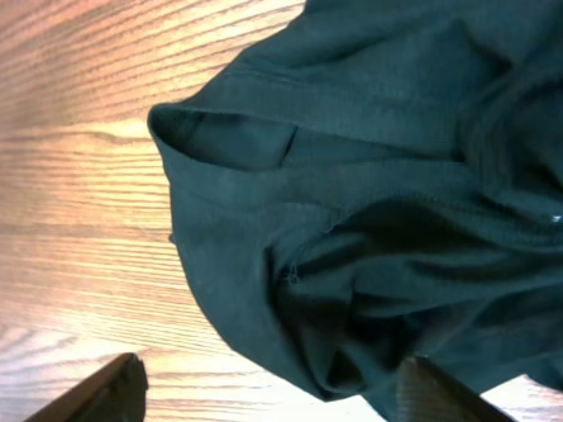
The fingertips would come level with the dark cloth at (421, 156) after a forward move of 8.8 cm.
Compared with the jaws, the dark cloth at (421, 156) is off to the right.
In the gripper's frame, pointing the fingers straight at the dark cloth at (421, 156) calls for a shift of 5.9 cm to the right and 2.9 cm up.
